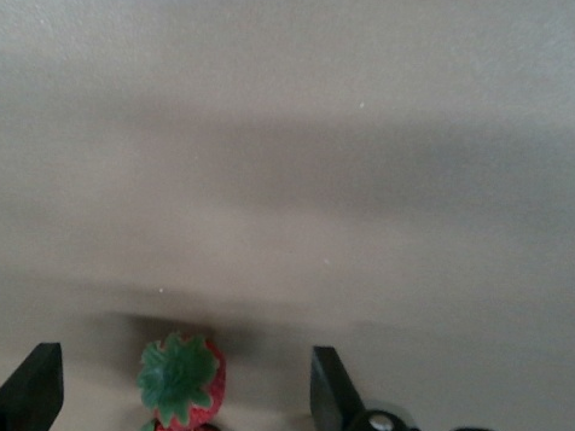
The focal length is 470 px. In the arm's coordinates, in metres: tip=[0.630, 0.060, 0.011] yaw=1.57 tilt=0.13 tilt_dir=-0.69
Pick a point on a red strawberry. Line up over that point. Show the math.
Red strawberry: pixel (183, 379)
Where the gripper would land: (190, 359)
Gap right in the image ≈ -0.002 m
Gap up in the image ≈ -0.004 m
Image right, in the arm's axes = (cos(yaw), sin(yaw)) = (cos(1.57), sin(1.57)) = (0.001, 1.000)
Image up, in the arm's axes = (-sin(yaw), cos(yaw)) = (-1.000, 0.001)
Move = gap right · image right + gap up · image up = -0.002 · (0.001, 1.000) + (-0.004) · (-1.000, 0.001) = (0.004, -0.002) m
Goal = tip + move = (0.630, 0.060) + (0.004, -0.002) = (0.634, 0.058) m
Distance to move = √(0.004² + (-0.002)²) = 0.004 m
Lined up already (within 0.02 m)? 0.004 < 0.02, so yes
